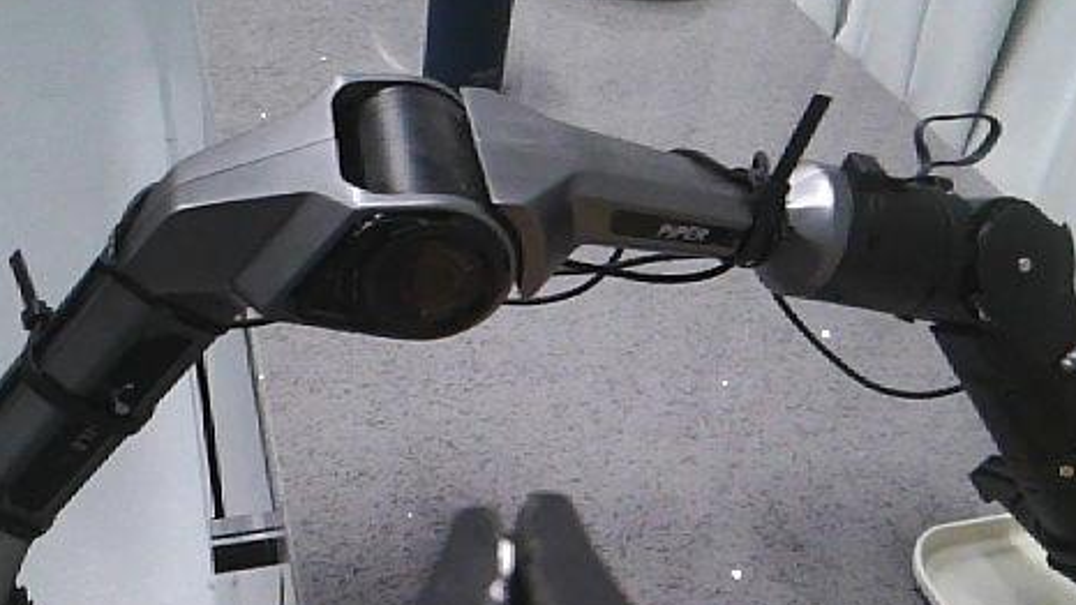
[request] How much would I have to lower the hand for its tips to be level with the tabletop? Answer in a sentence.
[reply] To bring its tips level with the tabletop, the hand must descend 14 in.
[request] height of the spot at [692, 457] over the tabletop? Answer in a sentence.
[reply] Relative to the tabletop, the height of the spot at [692, 457] is 0 in.
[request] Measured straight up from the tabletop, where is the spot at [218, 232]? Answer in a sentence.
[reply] Relative to the tabletop, the height of the spot at [218, 232] is 9 in.
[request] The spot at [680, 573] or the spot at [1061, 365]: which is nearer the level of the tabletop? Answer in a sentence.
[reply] Of the spot at [680, 573] and the spot at [1061, 365], the spot at [680, 573] is lower.
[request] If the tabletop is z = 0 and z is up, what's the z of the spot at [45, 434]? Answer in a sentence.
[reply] The spot at [45, 434] is 5 in above the tabletop.
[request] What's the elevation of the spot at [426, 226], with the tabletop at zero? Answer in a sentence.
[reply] Measured up from the tabletop, the spot at [426, 226] is at 10 in.
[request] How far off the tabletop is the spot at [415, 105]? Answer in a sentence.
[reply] The spot at [415, 105] is 11 in above the tabletop.
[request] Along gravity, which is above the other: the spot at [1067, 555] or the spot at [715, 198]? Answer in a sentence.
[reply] Of the spot at [1067, 555] and the spot at [715, 198], the spot at [715, 198] is higher.
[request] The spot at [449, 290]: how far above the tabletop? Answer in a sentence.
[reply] Relative to the tabletop, the height of the spot at [449, 290] is 9 in.
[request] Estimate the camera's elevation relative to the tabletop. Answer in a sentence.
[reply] The lens's height over the tabletop is 18 in.
